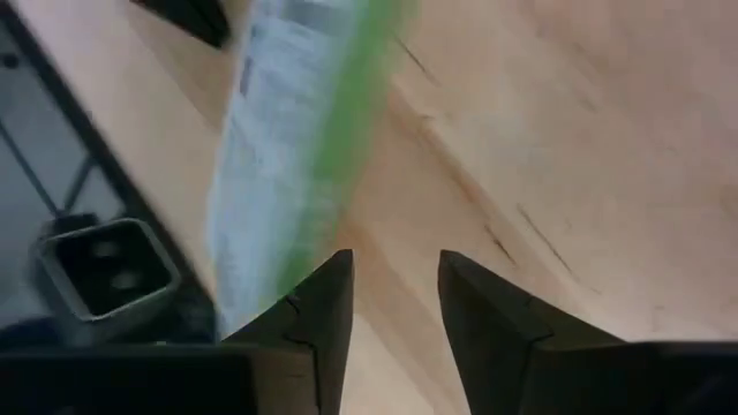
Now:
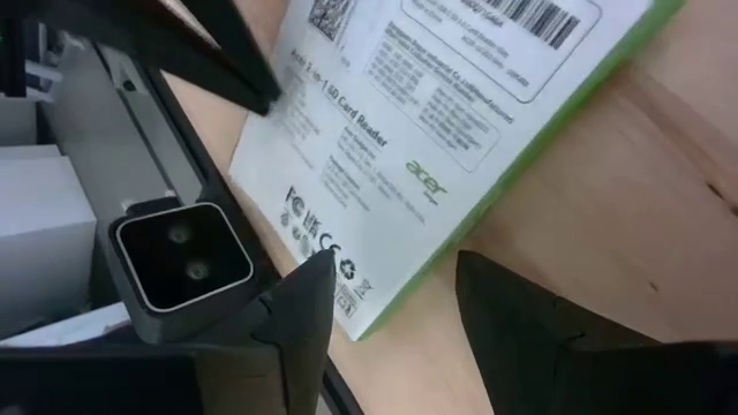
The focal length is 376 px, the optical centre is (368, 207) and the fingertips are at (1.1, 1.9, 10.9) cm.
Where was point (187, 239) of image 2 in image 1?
[111, 254]
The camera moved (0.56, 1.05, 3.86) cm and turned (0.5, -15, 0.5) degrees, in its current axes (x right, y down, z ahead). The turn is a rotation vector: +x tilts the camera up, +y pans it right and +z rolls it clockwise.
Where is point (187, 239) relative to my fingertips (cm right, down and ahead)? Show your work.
Match in image 1: (111, 254)
Lens distortion: small
Without the rotation = (111, 254) rotated by (-0.5, 15, -0.5) degrees = (236, 253)
Disparity in x = 236 − 187 = 49 px
Pixels from centre = 236 − 368 = -132 px
Depth = (focal length × move right − pixels from centre × move ahead) ÷ disparity = (376 × 0.56 − (-132) × 3.86) ÷ 49 = (210.56 − (-509.52)) ÷ 49 = 720.08 ÷ 49 = 14.7 cm
Right of the camera = (x − centre x) × depth ÷ focal length = (187 − 368) × 14.7 ÷ 376 = -7.1 cm
Down from the camera = (y − centre y) × depth ÷ focal length = (239 − 207) × 14.7 ÷ 376 = 1.3 cm
From the fingertips = (right, down, depth) − fingertips = (-7.1, 1.3, 14.7) − (1.1, 1.9, 10.9) = (-8.2, -0.6, 3.8) cm
If I closed now, would that point be between the fingertips? no
